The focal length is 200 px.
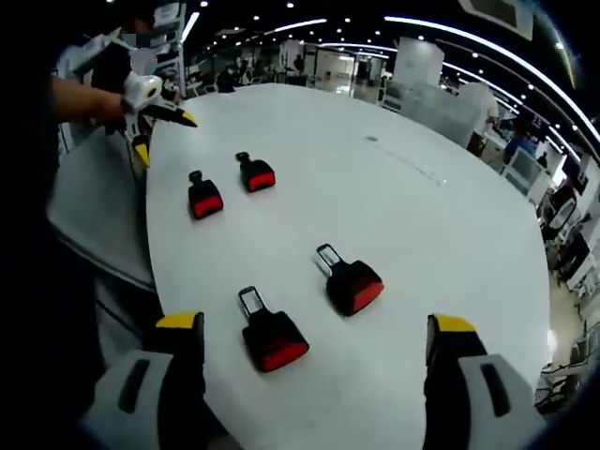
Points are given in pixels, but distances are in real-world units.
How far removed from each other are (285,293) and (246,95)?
1.290 meters

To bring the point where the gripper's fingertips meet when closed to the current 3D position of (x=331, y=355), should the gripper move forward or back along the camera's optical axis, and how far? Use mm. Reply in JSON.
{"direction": "forward", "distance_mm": 40}

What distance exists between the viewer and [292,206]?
0.993 feet

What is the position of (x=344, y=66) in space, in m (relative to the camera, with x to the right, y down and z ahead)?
(0.963, -4.137, 3.664)

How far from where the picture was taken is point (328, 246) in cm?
24.6

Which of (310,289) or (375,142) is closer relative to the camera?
(310,289)

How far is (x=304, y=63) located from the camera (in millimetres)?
3712

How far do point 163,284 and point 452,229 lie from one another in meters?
0.465

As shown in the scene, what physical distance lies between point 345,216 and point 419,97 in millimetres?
1099

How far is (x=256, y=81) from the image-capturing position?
3.777 metres

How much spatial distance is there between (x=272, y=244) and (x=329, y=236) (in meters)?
0.077

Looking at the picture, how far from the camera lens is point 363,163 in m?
0.414

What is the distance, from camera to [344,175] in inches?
14.67

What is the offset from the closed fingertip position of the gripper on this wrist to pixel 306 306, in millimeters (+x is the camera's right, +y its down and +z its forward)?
(-4, 18, 75)

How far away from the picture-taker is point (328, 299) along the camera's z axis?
207mm

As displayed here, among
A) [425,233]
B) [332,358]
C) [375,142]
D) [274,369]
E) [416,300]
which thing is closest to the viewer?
[274,369]

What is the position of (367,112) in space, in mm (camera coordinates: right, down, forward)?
(290, -566, 797)

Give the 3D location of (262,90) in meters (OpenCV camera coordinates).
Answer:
(-0.315, -0.999, 1.138)

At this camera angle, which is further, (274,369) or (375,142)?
(375,142)

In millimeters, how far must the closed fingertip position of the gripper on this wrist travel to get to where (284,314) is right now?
59

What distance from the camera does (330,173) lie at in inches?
14.70

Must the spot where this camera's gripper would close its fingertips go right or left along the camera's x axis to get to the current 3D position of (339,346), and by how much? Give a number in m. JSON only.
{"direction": "right", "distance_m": 0.029}

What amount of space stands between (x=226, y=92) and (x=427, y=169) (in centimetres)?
148.3

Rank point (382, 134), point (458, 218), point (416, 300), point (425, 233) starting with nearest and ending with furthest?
1. point (416, 300)
2. point (425, 233)
3. point (458, 218)
4. point (382, 134)

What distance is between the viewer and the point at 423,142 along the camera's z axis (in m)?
0.607

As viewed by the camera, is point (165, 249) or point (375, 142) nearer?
point (165, 249)

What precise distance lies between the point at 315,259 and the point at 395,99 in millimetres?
2935
